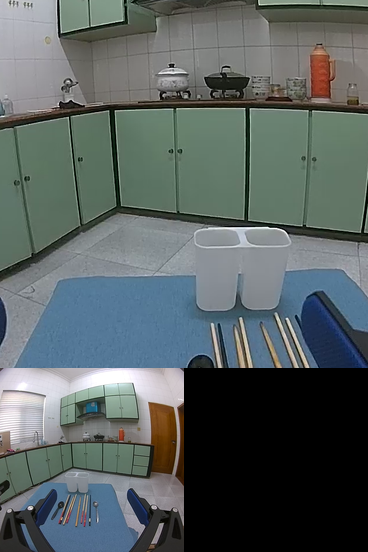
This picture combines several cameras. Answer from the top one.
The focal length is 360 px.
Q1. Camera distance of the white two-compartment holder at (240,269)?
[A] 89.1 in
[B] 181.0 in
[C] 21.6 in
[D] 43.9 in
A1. C

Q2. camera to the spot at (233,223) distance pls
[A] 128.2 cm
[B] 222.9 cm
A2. B

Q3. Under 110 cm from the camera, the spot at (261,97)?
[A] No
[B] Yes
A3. A

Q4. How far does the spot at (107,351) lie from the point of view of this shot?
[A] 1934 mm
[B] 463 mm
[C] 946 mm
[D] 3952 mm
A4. B

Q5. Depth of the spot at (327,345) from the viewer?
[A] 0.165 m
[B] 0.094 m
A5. B

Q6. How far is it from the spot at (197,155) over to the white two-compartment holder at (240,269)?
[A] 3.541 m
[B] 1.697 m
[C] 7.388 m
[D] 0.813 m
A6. B

